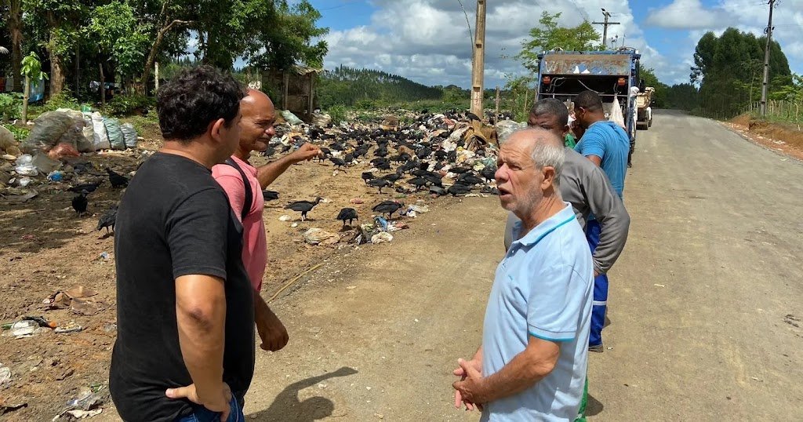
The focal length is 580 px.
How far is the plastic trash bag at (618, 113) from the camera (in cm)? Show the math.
Endpoints: (615, 95), (622, 128)
Actual size ≈ 34.5 cm
Size in pixels = √((622 - 615)² + (128 - 95)²) = 34 px
Depth = focal length × actual size / size in pixels = 580 × 34.5 / 34 = 588.5 cm
